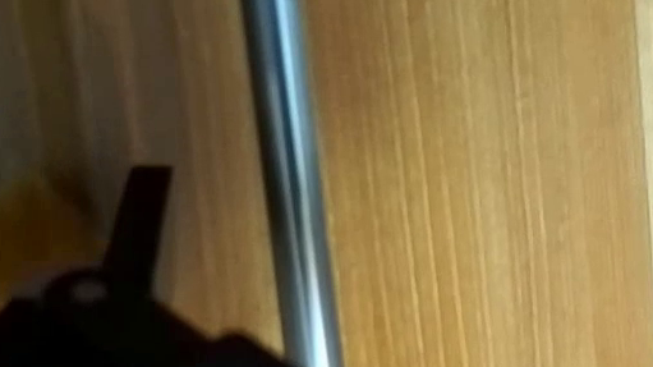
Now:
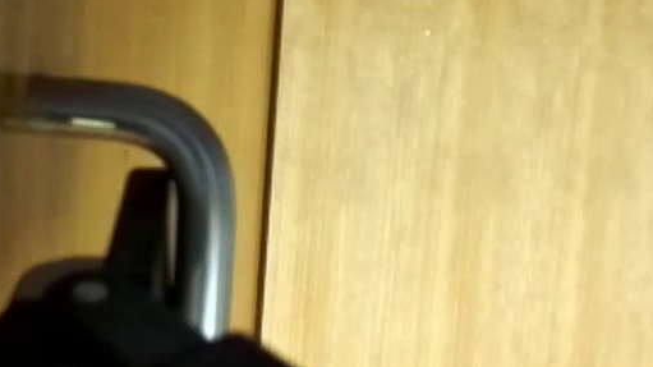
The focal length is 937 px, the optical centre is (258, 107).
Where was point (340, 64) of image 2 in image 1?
out of view
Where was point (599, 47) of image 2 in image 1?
out of view
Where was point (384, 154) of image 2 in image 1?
out of view
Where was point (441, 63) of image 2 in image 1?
out of view
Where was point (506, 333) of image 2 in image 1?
out of view
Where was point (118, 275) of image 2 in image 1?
on the gripper
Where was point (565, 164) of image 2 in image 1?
out of view
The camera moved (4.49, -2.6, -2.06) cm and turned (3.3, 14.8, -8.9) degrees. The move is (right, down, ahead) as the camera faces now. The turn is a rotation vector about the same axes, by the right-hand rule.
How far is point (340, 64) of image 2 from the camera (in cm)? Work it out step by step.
Same point in image 1: out of view, so can't triangulate
Depth: about 42.3 cm
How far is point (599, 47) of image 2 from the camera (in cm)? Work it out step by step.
Same point in image 1: out of view, so can't triangulate
Depth: about 50.1 cm
